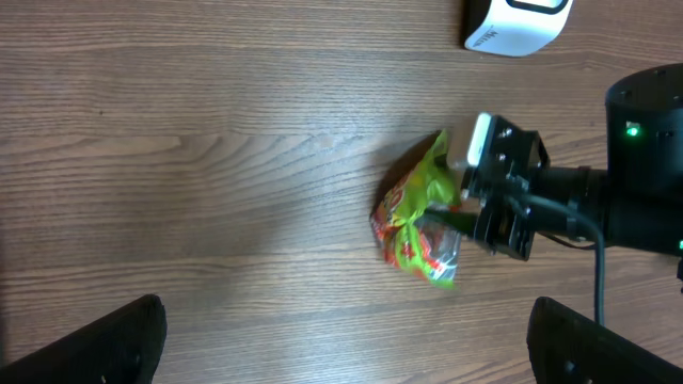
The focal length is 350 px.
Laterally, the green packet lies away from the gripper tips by 7.4 cm to the right.
